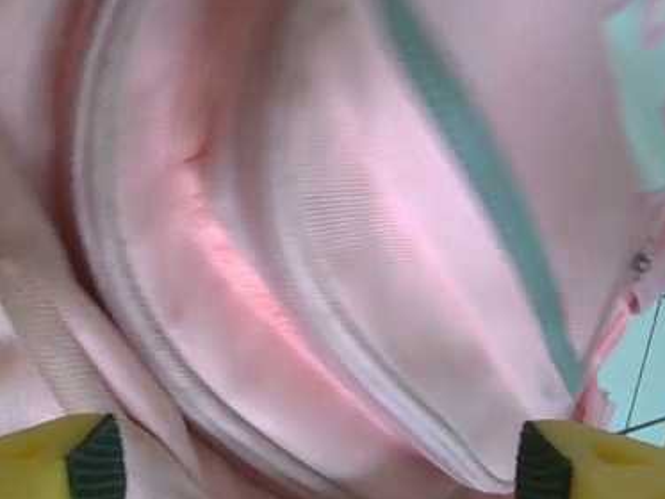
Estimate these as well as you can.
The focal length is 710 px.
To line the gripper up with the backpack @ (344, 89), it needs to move 0.5cm to the right.
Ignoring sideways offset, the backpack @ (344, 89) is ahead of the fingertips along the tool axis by 6.3cm.
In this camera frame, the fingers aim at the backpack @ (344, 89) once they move up.
